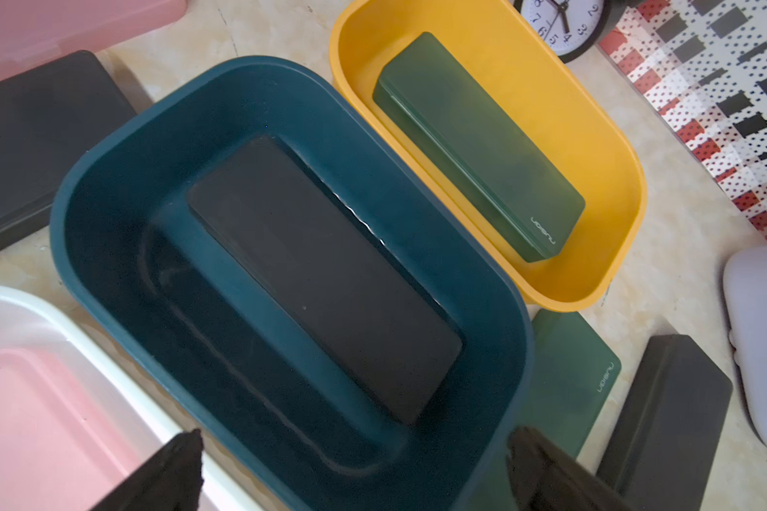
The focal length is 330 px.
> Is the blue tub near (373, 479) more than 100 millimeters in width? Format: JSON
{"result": true}
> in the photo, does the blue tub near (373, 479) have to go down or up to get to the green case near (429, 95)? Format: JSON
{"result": "up"}
